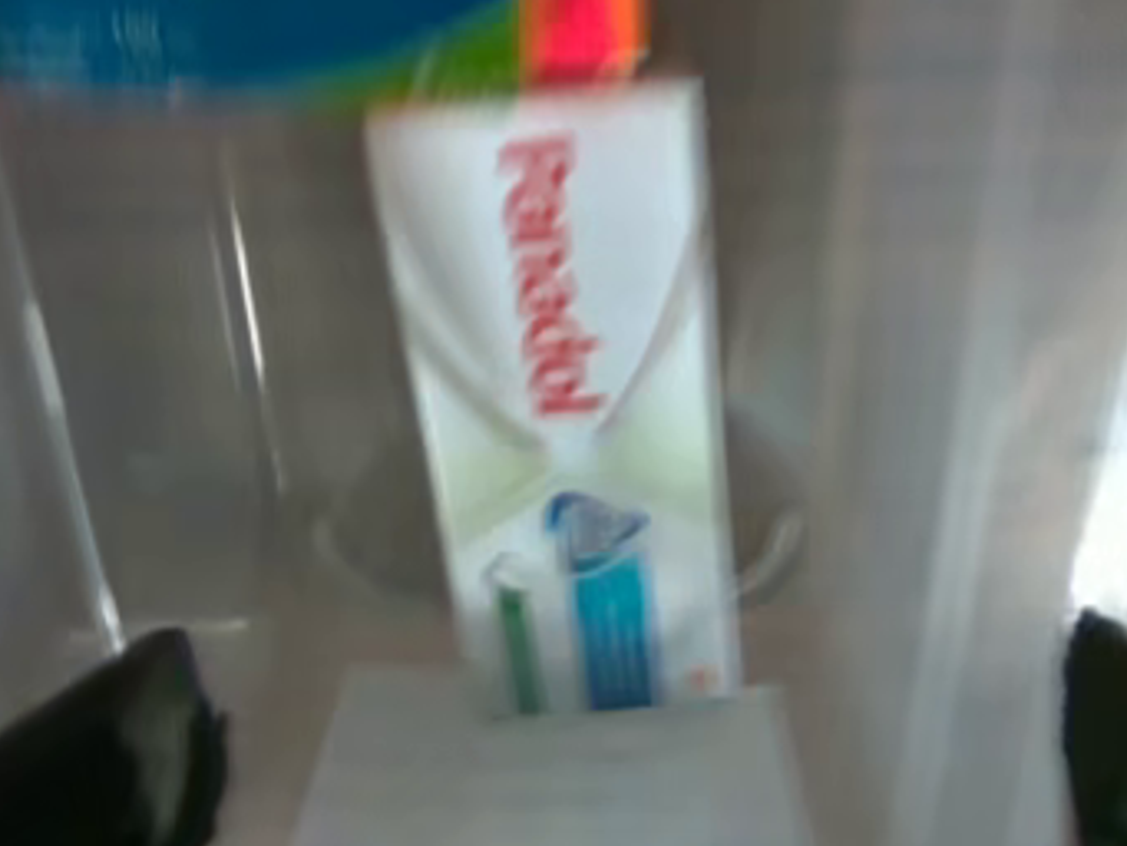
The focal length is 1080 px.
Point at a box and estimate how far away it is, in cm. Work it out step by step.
Location: (543, 213)
Edge pixels: (422, 418), (718, 388)
Apparent size = √((718 − 422)² + (418 − 388)²) = 298 px
True size ≈ 5.1 cm
Depth = focal length × true size / apparent size = 1080 × 5.1 / 298 = 18.5 cm
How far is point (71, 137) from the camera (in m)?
0.20
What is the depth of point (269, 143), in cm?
19.6
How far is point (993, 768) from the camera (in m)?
0.25
